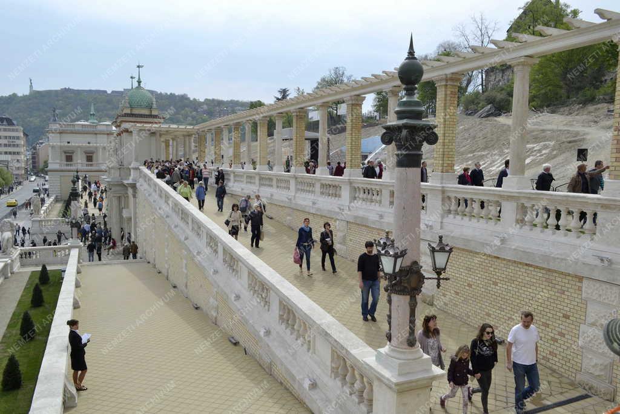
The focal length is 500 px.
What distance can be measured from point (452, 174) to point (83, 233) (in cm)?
3699

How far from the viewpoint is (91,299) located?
1806 cm

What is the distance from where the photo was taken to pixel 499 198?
9.72 meters

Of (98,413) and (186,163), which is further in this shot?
(186,163)

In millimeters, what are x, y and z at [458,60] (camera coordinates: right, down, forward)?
(3592, -3541, 12062)

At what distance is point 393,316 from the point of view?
5.35 m

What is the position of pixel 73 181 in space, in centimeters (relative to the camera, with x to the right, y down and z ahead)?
(-2020, -217, 4247)

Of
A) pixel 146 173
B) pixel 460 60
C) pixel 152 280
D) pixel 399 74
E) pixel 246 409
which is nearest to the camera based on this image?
pixel 399 74

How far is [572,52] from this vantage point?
3731cm

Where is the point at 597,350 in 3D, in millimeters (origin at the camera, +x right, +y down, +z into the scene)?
(4443, 2205, 7672)

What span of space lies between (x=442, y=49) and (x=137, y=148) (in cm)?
3980

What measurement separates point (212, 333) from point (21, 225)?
58394 mm

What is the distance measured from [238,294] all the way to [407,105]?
647cm

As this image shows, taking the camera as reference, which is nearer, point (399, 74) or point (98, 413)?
point (399, 74)

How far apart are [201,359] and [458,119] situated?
35.5 m

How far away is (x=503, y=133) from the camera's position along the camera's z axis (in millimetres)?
30078

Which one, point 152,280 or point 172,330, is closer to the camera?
point 172,330

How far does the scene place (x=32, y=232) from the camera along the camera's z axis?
49.1 m

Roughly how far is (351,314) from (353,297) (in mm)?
1106

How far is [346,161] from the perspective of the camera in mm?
16922

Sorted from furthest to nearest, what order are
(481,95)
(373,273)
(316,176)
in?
(481,95) → (316,176) → (373,273)

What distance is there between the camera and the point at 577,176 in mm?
9688

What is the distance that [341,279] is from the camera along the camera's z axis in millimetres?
12719
